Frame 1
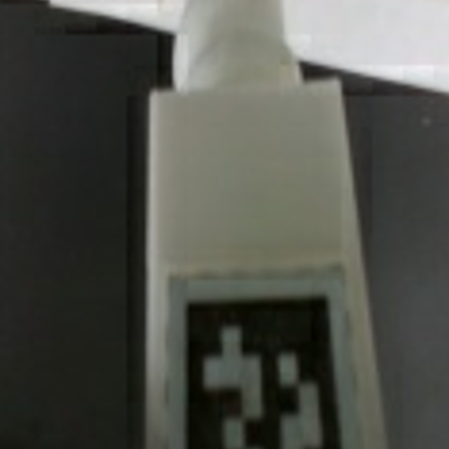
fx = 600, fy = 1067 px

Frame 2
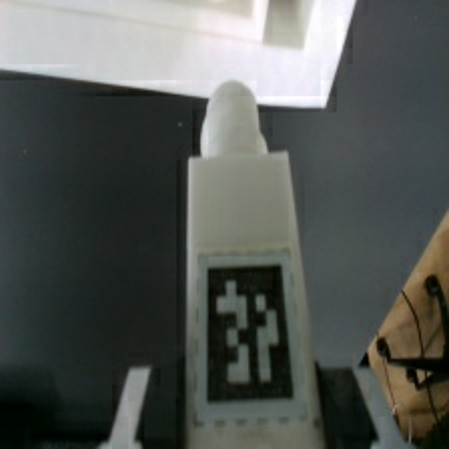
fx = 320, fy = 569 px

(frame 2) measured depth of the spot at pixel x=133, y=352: 330 mm
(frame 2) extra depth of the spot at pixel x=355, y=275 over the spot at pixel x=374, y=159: 62 mm
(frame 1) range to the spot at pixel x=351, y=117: 247 mm
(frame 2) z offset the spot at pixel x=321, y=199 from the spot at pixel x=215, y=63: 92 mm
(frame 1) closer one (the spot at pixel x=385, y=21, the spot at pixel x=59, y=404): the spot at pixel x=385, y=21
